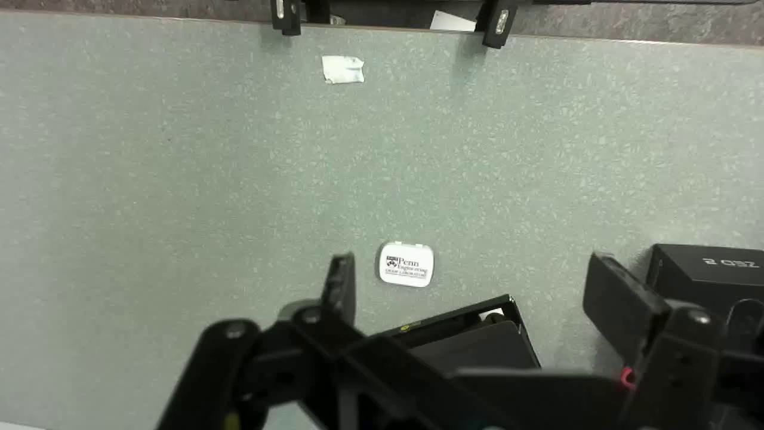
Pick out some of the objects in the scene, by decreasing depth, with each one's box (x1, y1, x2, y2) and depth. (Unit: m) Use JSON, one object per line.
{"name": "black box", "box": [381, 294, 540, 374], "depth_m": 0.454}
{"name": "crumpled white paper", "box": [322, 56, 364, 84], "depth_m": 0.434}
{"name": "black box", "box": [647, 244, 764, 318], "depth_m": 0.394}

